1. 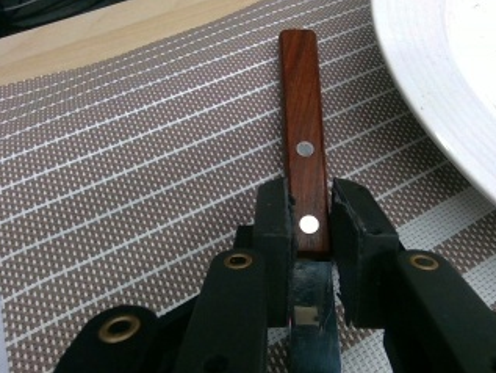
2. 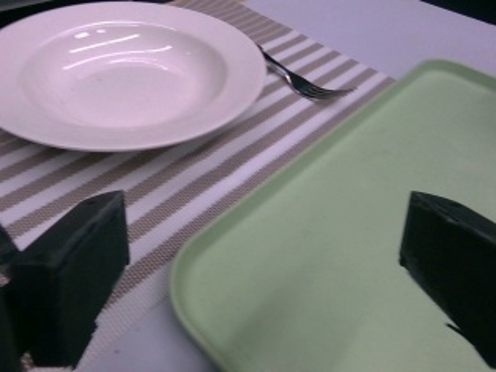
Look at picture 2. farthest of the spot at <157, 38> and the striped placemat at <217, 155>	the spot at <157, 38>
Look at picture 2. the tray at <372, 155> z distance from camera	25.6cm
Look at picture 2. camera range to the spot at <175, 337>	15.6cm
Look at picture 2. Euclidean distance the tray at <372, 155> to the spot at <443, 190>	5.3cm
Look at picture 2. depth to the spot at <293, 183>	22.7cm
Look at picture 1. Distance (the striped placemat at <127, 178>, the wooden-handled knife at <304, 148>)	6.4cm
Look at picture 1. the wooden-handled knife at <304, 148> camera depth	9.8cm
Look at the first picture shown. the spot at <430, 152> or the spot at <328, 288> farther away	the spot at <430, 152>
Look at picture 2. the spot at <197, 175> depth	22.5cm
